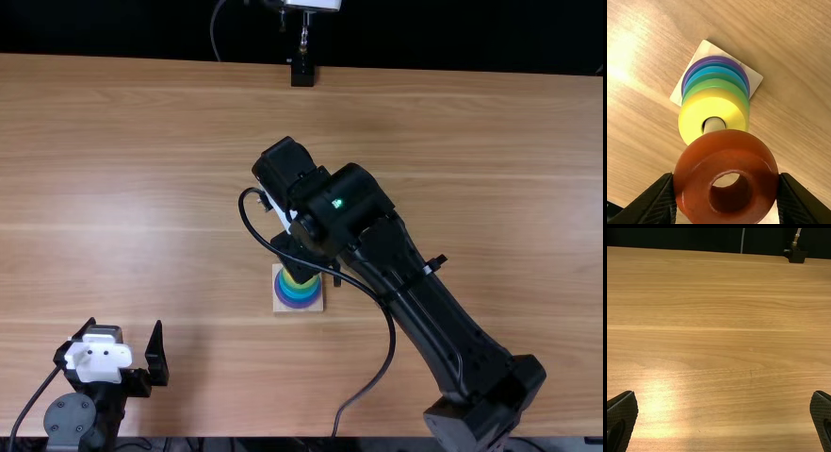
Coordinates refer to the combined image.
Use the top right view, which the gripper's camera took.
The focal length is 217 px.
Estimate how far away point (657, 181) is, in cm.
8.4
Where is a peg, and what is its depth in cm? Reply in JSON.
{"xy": [714, 124], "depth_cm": 13.6}
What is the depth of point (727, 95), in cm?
14.5
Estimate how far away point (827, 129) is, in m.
0.306
